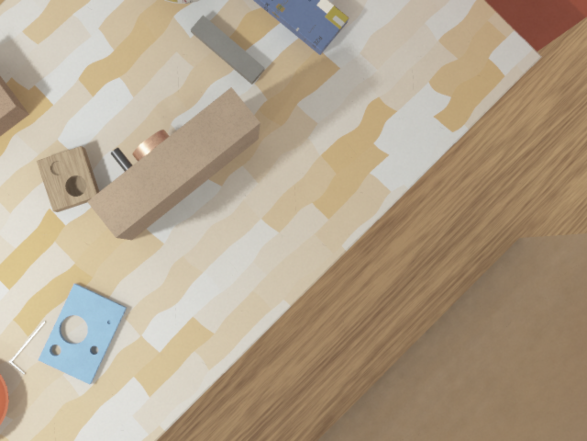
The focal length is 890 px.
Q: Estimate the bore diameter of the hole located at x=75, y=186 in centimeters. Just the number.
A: 2.5
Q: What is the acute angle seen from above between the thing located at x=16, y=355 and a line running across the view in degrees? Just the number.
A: 50
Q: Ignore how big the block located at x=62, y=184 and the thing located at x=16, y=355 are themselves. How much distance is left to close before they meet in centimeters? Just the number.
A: 12.8
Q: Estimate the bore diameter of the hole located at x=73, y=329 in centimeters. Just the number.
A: 3.4
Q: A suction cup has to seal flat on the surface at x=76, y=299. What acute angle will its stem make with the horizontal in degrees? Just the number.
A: 90
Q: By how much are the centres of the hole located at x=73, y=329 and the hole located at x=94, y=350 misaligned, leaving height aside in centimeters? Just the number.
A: 3.4
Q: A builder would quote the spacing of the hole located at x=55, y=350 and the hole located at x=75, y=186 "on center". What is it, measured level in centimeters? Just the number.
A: 19.2
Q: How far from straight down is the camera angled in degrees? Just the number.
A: 4
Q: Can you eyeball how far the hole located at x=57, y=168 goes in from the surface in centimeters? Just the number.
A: 0.4
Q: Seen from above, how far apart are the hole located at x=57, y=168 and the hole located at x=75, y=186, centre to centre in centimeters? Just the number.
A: 3.0
